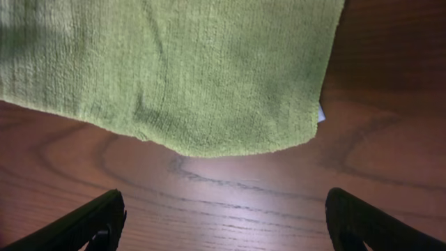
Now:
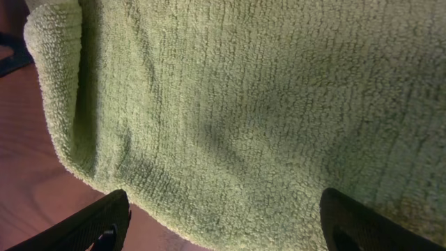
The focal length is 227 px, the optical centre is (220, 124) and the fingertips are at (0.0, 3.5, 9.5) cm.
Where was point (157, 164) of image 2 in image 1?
[163, 109]
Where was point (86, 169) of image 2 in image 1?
[108, 122]
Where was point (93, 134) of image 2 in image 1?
[111, 97]
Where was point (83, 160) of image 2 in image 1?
[105, 116]
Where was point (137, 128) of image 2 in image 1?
[148, 86]
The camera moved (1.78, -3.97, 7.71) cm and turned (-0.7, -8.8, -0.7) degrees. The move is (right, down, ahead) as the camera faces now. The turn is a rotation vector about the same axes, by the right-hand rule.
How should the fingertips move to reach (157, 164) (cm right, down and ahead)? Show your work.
Match in image 1: (163, 109)
Lens distortion: small
Corrected for the turn = (163, 109) rotated by (0.7, 8.8, 0.7) degrees = (199, 106)
Parallax in y = 106 - 164 = -58 px
Pixels from centre = 106 - 124 = -18 px
Depth = (focal length * move down - pixels from centre * move ahead) / parallax = (227 * (-3.97) - (-18) * 7.71) / (-58) = (-901.19 - (-138.78)) / (-58) = -762.41 / (-58) = 13.1 cm
Right of the camera = (x - centre x) * depth / focal length = (157 - 220) * 13.1 / 227 = -3.6 cm
Down from the camera = (y - centre y) * depth / focal length = (164 - 124) * 13.1 / 227 = 2.3 cm
From the fingertips = (right, down, depth) - fingertips = (-3.6, 2.3, 13.1) - (0.0, 3.5, 9.5) = (-3.6, -1.2, 3.6) cm
Would closing now pinch that exact spot? no
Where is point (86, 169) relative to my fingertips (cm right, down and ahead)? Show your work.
Match in image 1: (108, 122)
Lens distortion: small
Corrected for the turn = (108, 122) rotated by (0.7, 8.8, 0.7) degrees = (149, 118)
Parallax in x = 149 - 86 = 63 px
Pixels from centre = 149 - 220 = -71 px
Depth = (focal length * move right - pixels from centre * move ahead) / parallax = (227 * 1.78 - (-71) * 7.71) / 63 = (404.06 - (-547.41)) / 63 = 951.47 / 63 = 15.1 cm
Right of the camera = (x - centre x) * depth / focal length = (86 - 220) * 15.1 / 227 = -8.9 cm
Down from the camera = (y - centre y) * depth / focal length = (169 - 124) * 15.1 / 227 = 3.0 cm
From the fingertips = (right, down, depth) - fingertips = (-8.9, 3.0, 15.1) - (0.0, 3.5, 9.5) = (-8.9, -0.5, 5.6) cm
Would closing now pinch that exact spot? no
